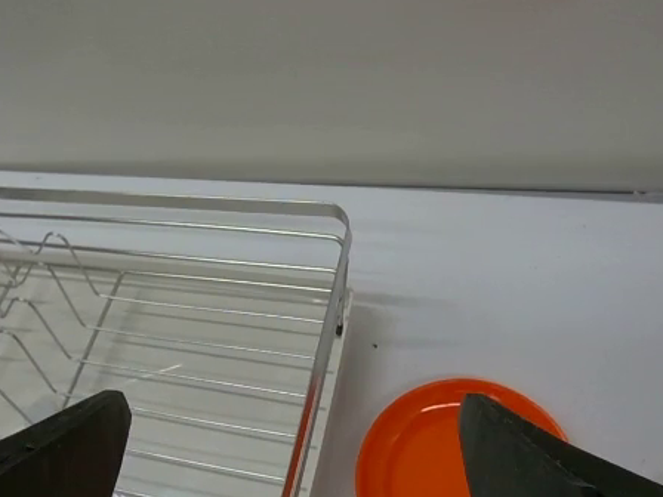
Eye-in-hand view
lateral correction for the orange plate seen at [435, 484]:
right
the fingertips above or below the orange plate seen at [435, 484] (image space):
above
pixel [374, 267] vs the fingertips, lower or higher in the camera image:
higher
